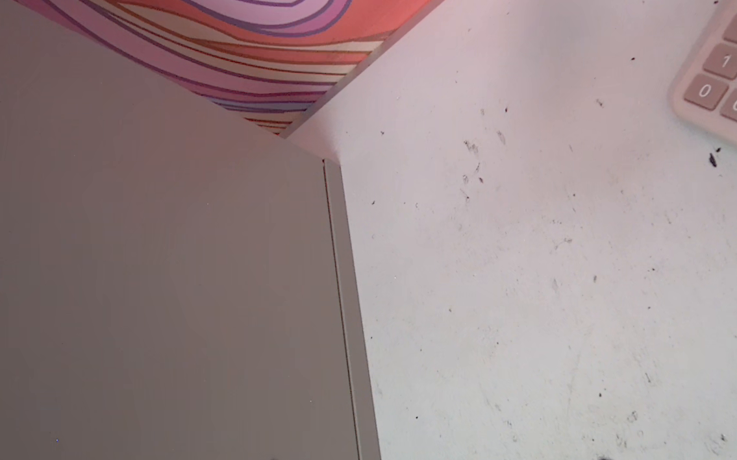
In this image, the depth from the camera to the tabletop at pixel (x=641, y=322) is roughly 228 millimetres.
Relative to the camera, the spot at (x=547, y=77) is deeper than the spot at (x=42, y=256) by 69 millimetres.
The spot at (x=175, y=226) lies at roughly 301 millimetres from the camera.
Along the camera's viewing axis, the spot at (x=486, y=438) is 277 millimetres out.
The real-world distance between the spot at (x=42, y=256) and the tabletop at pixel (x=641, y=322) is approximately 316 millimetres.
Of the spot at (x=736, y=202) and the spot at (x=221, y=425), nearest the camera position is the spot at (x=736, y=202).
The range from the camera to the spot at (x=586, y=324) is 249 millimetres.
